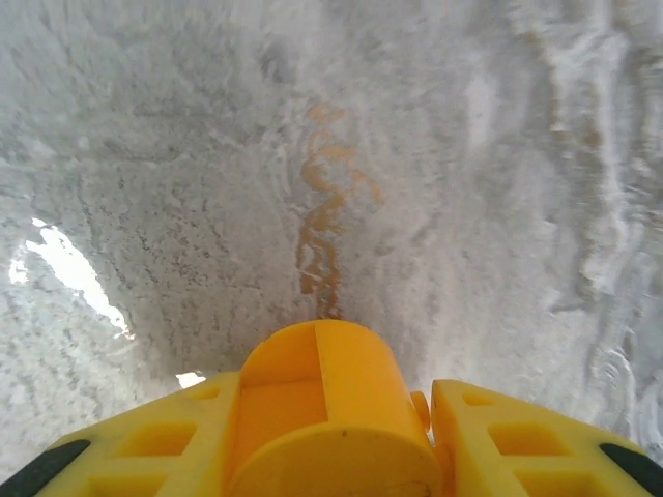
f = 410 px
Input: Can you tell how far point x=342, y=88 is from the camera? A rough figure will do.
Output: around 9 centimetres
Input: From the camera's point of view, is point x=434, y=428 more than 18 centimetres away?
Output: nope
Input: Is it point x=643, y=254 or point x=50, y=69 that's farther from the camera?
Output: point x=643, y=254
